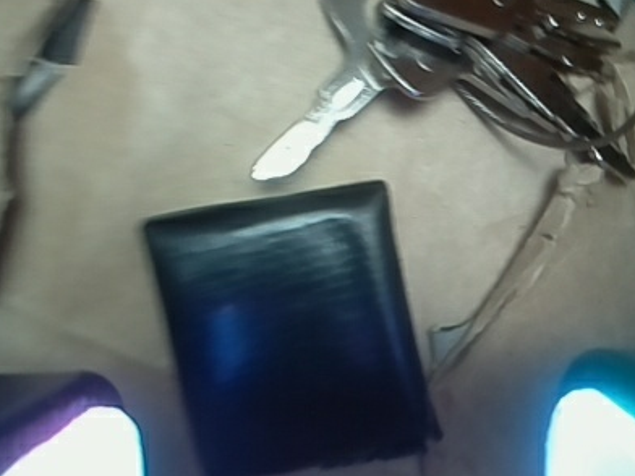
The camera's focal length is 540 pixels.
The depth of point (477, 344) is 4.3 inches.
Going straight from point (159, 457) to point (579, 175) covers 4.1 inches.
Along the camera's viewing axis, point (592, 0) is 4.2 inches out.
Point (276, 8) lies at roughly 4.1 inches from the camera.
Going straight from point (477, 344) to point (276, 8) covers 3.1 inches.
